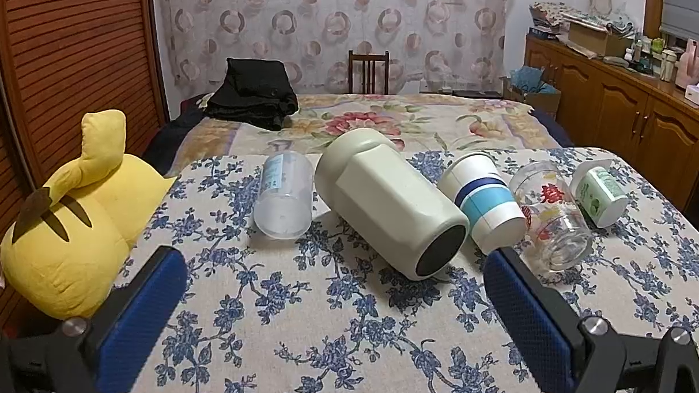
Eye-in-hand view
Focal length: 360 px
<question>Suppose the image were accidentally flipped horizontally. Would the frosted plastic cup at pixel (282, 196) then show up to the left or right of the blue-striped paper cup at pixel (484, 206)?
A) right
B) left</question>
<answer>A) right</answer>
<question>If the blue-striped paper cup at pixel (484, 206) were pushed straight toward the small green cup at pixel (599, 197), which way would it move from the camera's view, left or right?
A) left
B) right</question>
<answer>B) right</answer>
<question>If the yellow plush toy and the blue-striped paper cup at pixel (484, 206) were lined up directly in front of the lens without changing how far each is from it, which would be at least partly hidden, the blue-striped paper cup at pixel (484, 206) or the yellow plush toy?
A) the yellow plush toy
B) the blue-striped paper cup</question>
<answer>A) the yellow plush toy</answer>
<question>If x increases rightward in the image, is the image x of the yellow plush toy minus the image x of the frosted plastic cup at pixel (282, 196) negative or positive?
A) positive
B) negative</question>
<answer>B) negative</answer>
<question>Suppose you list the objects from nearest to farthest relative to the camera. Is the blue-striped paper cup at pixel (484, 206) listed earlier than the yellow plush toy?
A) yes
B) no</question>
<answer>A) yes</answer>
